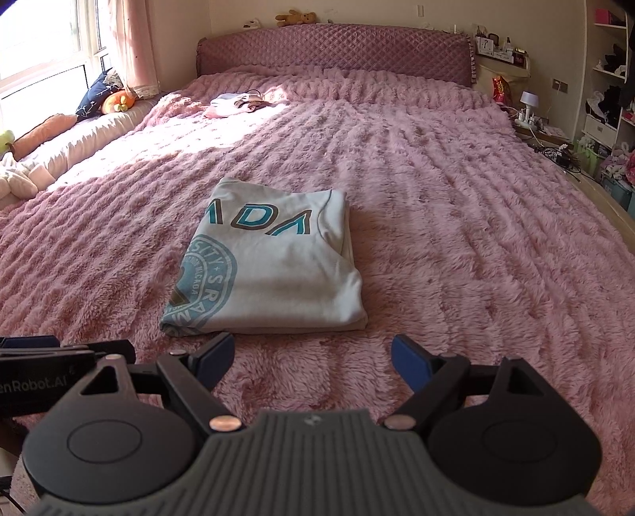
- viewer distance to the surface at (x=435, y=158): 0.698 meters
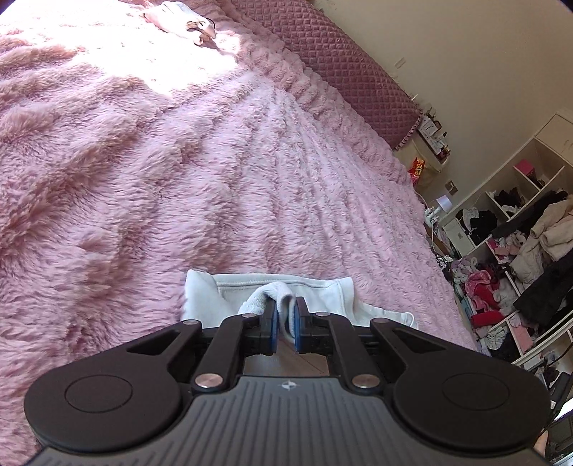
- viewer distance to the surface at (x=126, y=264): 0.151 meters
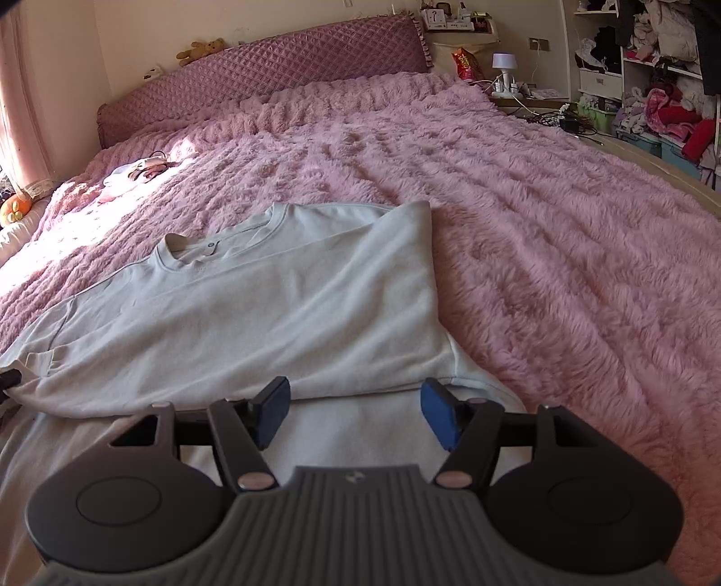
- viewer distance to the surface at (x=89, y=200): 1.053 meters
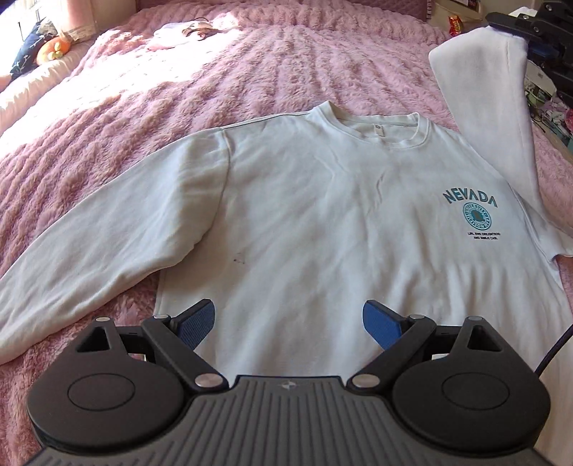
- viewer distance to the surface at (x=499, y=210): 0.284 meters
